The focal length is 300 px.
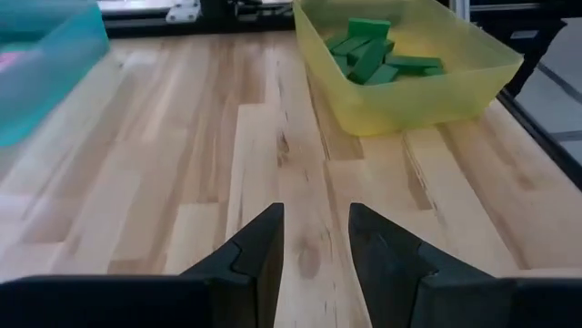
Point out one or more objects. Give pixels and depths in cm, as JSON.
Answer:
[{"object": "yellow plastic tray", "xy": [418, 98], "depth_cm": 30.5}]

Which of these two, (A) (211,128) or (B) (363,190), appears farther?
(A) (211,128)

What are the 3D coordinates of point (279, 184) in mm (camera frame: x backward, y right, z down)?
(-275, -12, 17)

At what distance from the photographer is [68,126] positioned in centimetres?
33.8

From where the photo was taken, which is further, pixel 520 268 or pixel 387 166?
pixel 387 166

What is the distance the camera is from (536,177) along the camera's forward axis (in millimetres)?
275

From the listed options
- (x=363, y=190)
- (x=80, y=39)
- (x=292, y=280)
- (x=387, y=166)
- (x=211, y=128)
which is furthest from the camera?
(x=80, y=39)

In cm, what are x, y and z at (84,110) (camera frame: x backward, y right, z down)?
(-35.8, -25.6, -6.8)

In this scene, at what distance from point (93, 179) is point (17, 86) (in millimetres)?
147

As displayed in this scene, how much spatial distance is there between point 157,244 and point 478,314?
23.8 cm

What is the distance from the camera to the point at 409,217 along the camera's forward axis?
9.77 inches

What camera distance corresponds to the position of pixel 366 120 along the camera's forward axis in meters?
0.31

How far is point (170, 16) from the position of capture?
492mm

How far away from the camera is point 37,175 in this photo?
0.943 feet

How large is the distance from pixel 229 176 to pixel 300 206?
7.6 cm

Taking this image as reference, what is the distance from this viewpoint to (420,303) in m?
0.06

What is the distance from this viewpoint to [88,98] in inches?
14.73

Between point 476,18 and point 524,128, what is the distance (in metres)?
0.28
